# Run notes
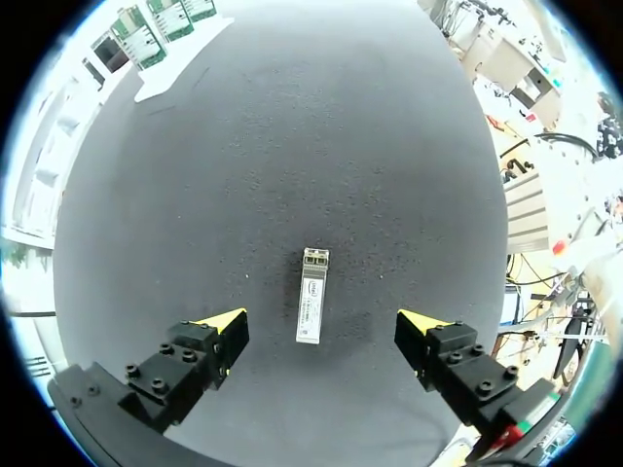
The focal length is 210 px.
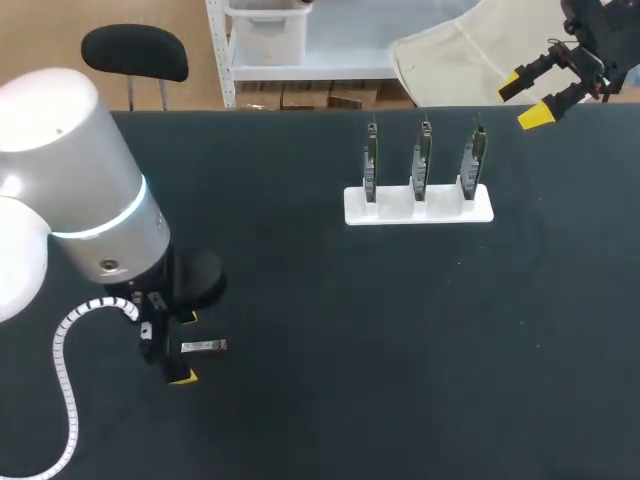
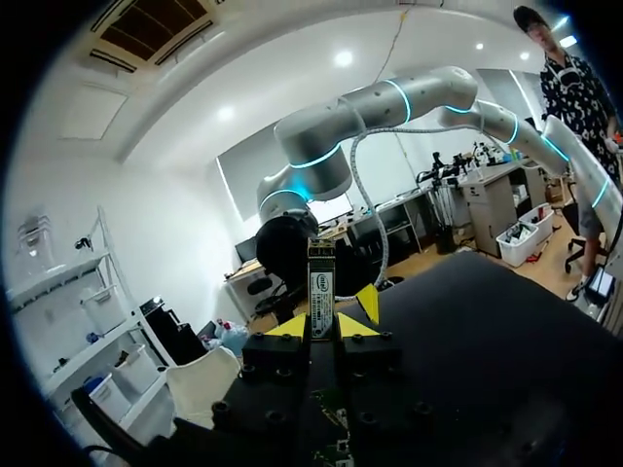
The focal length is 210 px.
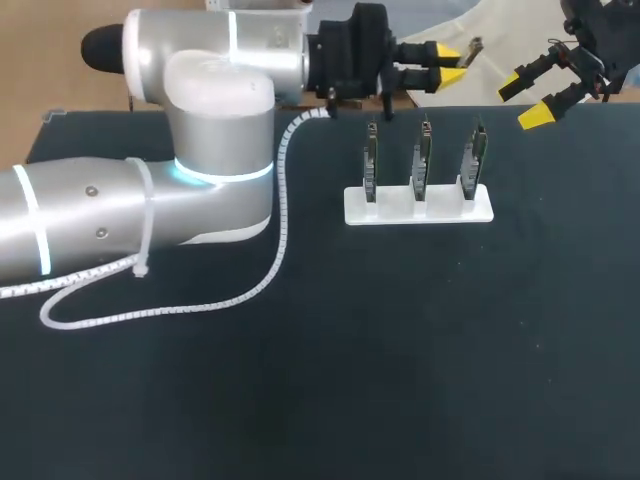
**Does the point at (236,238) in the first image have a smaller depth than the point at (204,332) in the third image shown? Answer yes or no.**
Yes

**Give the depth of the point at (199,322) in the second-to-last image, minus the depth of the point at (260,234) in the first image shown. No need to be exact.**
177 cm

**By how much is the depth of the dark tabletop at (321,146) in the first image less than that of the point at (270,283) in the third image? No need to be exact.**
214 cm

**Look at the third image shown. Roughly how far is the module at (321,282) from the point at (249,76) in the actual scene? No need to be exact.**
~231 cm

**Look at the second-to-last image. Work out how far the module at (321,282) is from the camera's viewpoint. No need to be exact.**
~11 cm

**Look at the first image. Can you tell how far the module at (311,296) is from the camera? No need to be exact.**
~11 cm

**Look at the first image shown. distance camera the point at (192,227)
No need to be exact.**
~12 cm

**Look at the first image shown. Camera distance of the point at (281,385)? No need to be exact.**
~10 cm

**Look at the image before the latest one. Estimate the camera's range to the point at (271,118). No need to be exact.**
~261 cm

